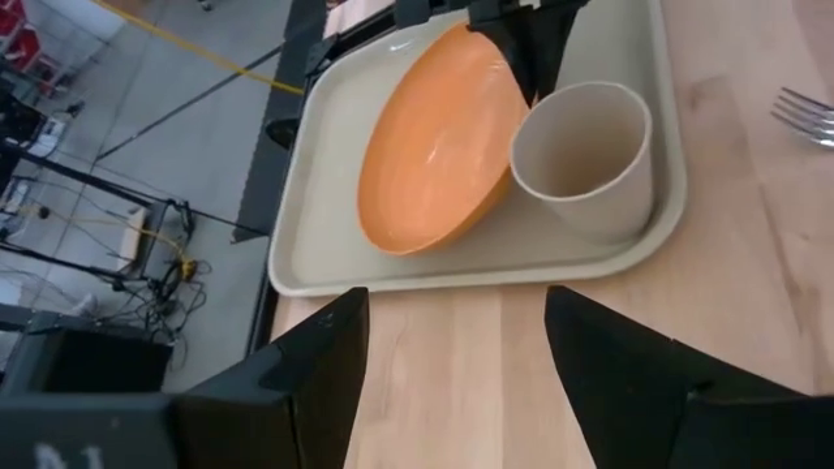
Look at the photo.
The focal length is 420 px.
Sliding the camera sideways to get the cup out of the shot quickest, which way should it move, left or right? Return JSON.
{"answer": "left"}

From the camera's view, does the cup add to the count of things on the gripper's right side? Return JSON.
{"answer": "yes"}

